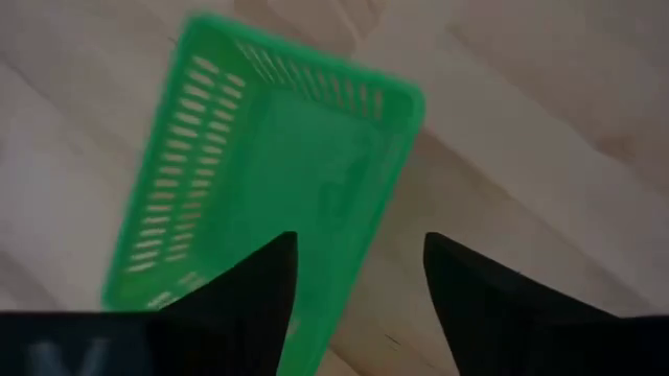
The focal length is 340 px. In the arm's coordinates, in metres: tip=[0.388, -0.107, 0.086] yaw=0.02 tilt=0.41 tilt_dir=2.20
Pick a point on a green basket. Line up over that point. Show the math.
Green basket: at (262, 168)
Going straight down, the gripper lands at: (392, 221)
Offset right in the picture ≈ -0.077 m
Offset up in the picture ≈ 0.031 m
Picture right, in the arm's axes = (cos(yaw), sin(yaw)) = (cos(0.02), sin(0.02)) = (1.000, 0.020)
Picture up, in the arm's axes = (-sin(yaw), cos(yaw)) = (-0.020, 1.000)
Move = offset right × picture right + offset up × picture up = -0.077 × (1.000, 0.020) + 0.031 × (-0.020, 1.000) = (-0.078, 0.029) m
Target = tip + move = (0.388, -0.107) + (-0.078, 0.029) = (0.310, -0.078) m
Distance to move = √((-0.078)² + 0.029²) = 0.083 m
Lined up already (within 0.02 m)? 0.083 ≥ 0.02, so no
